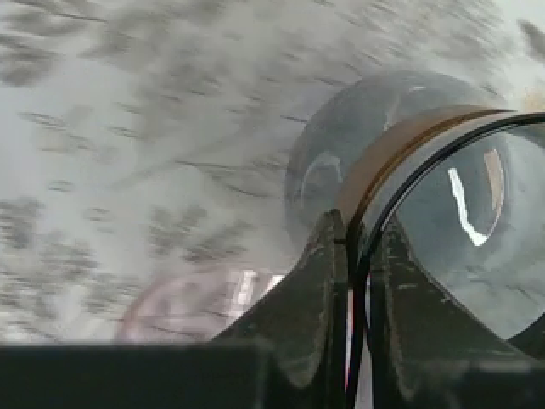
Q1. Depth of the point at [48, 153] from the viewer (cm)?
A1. 23.2 centimetres

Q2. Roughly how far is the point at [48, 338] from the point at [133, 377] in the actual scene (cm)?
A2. 22.2 centimetres

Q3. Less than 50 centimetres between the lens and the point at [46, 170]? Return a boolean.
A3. true

